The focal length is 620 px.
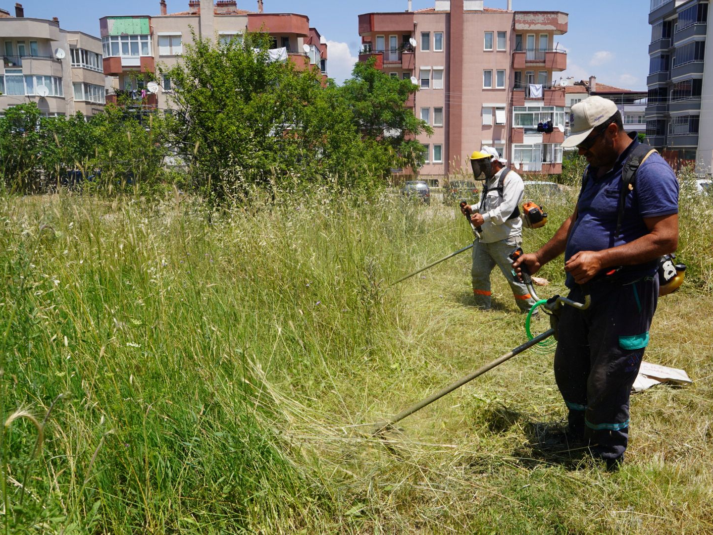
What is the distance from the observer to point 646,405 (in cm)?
400

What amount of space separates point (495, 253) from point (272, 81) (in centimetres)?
548

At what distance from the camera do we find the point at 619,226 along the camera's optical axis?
2.97 metres

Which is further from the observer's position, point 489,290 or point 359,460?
point 489,290

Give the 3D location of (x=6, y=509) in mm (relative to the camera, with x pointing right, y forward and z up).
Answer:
(-990, 1795, -685)

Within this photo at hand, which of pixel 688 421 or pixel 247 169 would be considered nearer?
pixel 688 421

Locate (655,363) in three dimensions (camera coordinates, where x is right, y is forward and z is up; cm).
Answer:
(244, 492, -79)

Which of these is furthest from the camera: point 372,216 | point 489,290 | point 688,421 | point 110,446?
point 372,216

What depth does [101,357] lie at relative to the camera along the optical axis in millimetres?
2890

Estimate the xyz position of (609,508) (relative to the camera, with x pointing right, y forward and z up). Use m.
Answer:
(1.19, 2.86, -1.14)

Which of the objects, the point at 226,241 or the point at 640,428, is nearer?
the point at 640,428

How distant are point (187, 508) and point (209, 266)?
7.33 ft

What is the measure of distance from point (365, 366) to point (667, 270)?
223 centimetres

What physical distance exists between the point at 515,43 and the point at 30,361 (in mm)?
51039

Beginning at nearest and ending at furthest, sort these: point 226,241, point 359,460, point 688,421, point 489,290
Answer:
point 359,460 < point 688,421 < point 226,241 < point 489,290

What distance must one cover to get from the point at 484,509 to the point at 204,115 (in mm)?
7835

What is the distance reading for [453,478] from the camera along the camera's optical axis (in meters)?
3.08

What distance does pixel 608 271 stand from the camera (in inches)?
118

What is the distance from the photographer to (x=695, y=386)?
437cm

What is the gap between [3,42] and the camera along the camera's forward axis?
51.1 meters

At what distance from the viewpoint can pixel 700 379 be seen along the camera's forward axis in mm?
4497

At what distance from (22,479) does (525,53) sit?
50.9 metres

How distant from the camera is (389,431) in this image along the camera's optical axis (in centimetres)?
342
